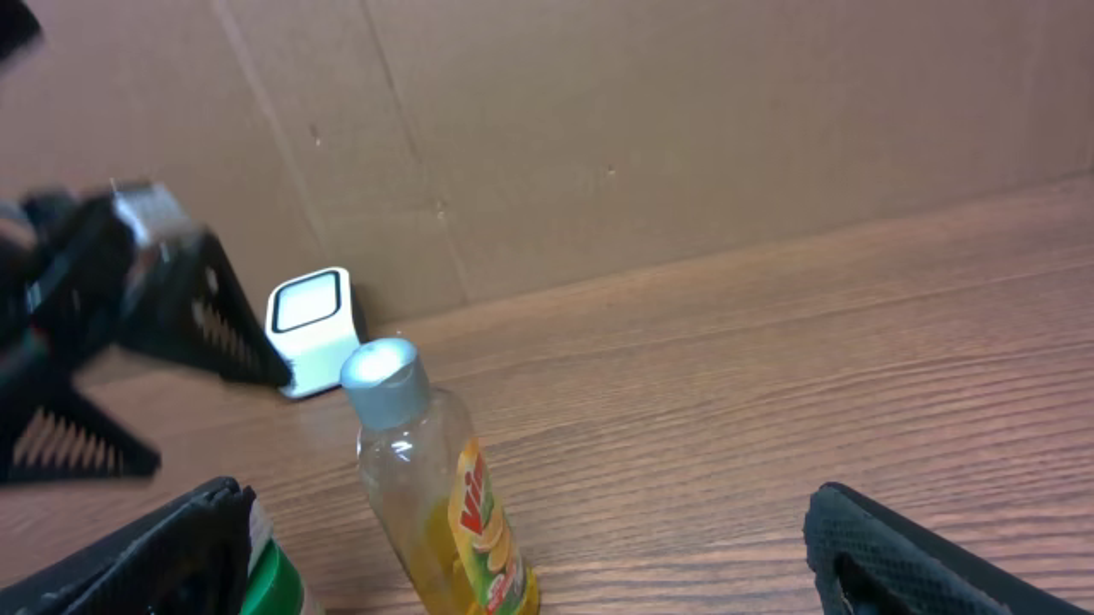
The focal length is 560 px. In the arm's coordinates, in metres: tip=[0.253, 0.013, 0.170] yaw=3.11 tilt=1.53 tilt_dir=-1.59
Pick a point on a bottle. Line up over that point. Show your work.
Bottle: at (435, 503)
Where the gripper would land: below the image
Gap right in the image ≈ -0.066 m
Gap up in the image ≈ 0.093 m
Image right, in the arm's axes = (cos(yaw), sin(yaw)) = (cos(3.11), sin(3.11)) = (-1.000, 0.032)
Image up, in the arm's axes = (-sin(yaw), cos(yaw)) = (-0.032, -1.000)
Move = gap right × image right + gap up × image up = -0.066 × (-1.000, 0.032) + 0.093 × (-0.032, -1.000) = (0.063, -0.095) m
New position = tip + move = (0.253, 0.013) + (0.063, -0.095) = (0.316, -0.082) m
Length of the move = √(0.063² + (-0.095)²) = 0.114 m
Lined up already (within 0.02 m)? 0.114 ≥ 0.02, so no
